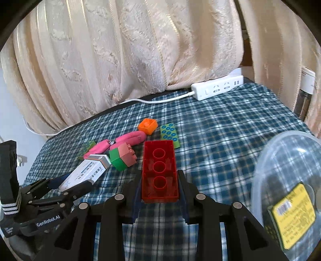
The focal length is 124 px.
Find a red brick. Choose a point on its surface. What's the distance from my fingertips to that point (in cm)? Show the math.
Where the fingertips would meet: pixel (162, 176), depth ≈ 12.9 cm
Red brick: pixel (159, 170), depth ≈ 11.3 cm
Forward = object depth - fingertip depth = 11.3 - 12.9 = -1.6 cm
Right of the fingertips ≈ -0.3 cm
Down from the fingertips ≈ -0.9 cm
Straight-line distance = sqrt(forward^2 + right^2 + down^2) = sqrt((-1.6)^2 + (-0.3)^2 + (-0.9)^2) = 1.9 cm
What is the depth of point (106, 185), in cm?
20.4
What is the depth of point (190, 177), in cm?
17.2
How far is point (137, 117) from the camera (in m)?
0.346
